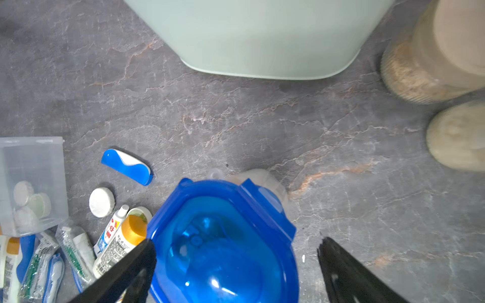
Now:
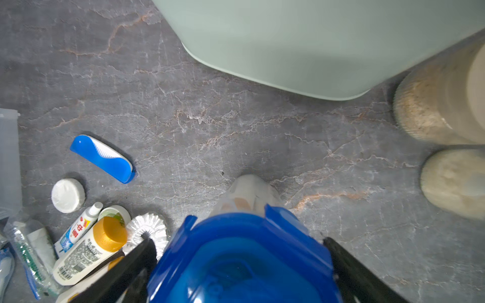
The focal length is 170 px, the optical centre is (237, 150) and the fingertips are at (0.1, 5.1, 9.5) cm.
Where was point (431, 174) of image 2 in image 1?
[435, 133]
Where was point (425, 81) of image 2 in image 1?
[405, 42]
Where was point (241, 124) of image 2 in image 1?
[239, 118]
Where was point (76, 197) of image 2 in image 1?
[108, 203]
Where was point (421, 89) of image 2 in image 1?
[404, 51]
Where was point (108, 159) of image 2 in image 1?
[130, 166]
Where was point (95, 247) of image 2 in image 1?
[124, 242]
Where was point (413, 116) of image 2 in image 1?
[401, 78]
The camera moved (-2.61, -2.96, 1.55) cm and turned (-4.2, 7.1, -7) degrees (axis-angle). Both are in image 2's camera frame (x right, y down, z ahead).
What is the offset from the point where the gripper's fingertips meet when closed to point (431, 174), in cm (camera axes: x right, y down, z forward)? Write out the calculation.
Same point in image 1: (435, 133)
Lens distortion: small
Without the rotation = (435, 133) rotated by (4.2, -7.1, 7) degrees = (393, 144)
Shift in x = 393 - 431 = -38 px
Pixels from centre = 393 - 237 = 156 px
Depth = (focal length × move right - pixels from centre × move ahead) / shift = (170 × (-2.61) - 156 × 1.55) / (-38) = (-443.7 - 241.8) / (-38) = -685.5 / (-38) = 18.0 cm
Right of the camera ≈ 20.7 cm
Down from the camera ≈ 2.3 cm
From the fingertips = (right, down, depth) - fingertips = (20.7, 2.3, 18.0) - (0.1, 5.1, 9.5) = (20.6, -2.8, 8.5) cm
Between the fingers? no
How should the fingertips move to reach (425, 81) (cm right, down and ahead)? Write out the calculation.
Same point in image 1: (405, 42)
Lens distortion: small
Without the rotation = (405, 42) rotated by (4.2, -7.1, 7) degrees = (385, 56)
Shift in x = 385 - 425 = -40 px
Pixels from centre = 385 - 237 = 148 px
Depth = (focal length × move right - pixels from centre × move ahead) / shift = (170 × (-2.61) - 148 × 1.55) / (-40) = (-443.7 - 229.4) / (-40) = -673.1 / (-40) = 16.8 cm
Right of the camera ≈ 18.6 cm
Down from the camera ≈ -6.4 cm
From the fingertips = (right, down, depth) - fingertips = (18.6, -6.4, 16.8) - (0.1, 5.1, 9.5) = (18.5, -11.5, 7.3) cm
Between the fingers? no
